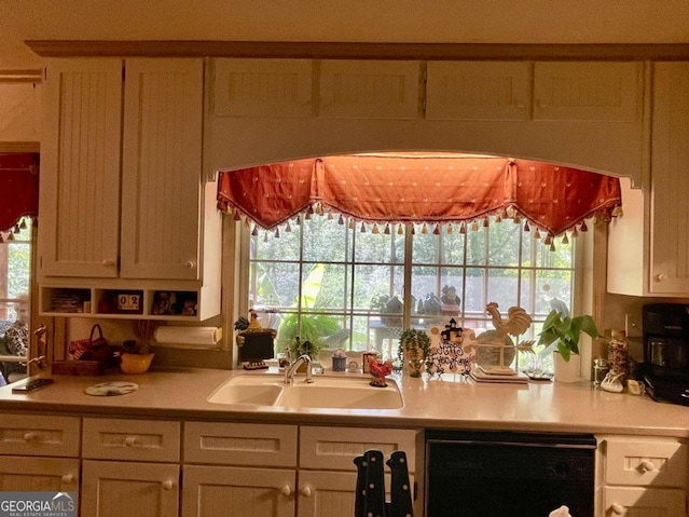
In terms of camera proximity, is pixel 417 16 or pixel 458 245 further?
pixel 458 245

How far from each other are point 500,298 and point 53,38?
2.55 m

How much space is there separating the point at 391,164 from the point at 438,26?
0.74 meters

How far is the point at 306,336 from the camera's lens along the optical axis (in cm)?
254

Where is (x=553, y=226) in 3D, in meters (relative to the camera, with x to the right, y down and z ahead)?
(1.09, -0.17, 2.33)

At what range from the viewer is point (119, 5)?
5.77 ft

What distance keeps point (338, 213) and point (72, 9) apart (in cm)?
144

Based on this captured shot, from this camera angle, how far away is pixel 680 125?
6.37ft

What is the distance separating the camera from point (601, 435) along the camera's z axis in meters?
1.71

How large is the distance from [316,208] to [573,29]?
4.58 ft

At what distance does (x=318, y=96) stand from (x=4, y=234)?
75.4 inches

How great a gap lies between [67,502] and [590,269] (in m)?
2.67

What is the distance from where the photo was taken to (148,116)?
2032 mm

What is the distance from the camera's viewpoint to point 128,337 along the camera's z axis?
2.40m

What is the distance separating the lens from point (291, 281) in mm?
2565

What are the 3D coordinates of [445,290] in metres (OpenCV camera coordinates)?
(0.57, 0.18, 2.53)

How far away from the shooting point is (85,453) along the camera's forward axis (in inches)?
70.9

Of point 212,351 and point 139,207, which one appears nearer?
point 139,207

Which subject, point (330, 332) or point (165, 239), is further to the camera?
point (330, 332)

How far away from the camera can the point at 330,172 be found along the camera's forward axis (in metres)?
2.40

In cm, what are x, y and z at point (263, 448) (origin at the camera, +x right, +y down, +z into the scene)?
(-32, 75, 178)
